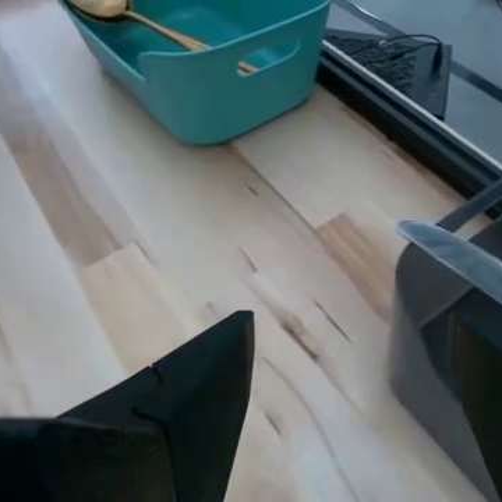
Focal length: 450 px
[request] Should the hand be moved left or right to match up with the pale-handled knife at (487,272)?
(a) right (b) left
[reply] a
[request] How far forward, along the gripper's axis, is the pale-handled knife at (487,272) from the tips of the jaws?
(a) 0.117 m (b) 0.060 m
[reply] b
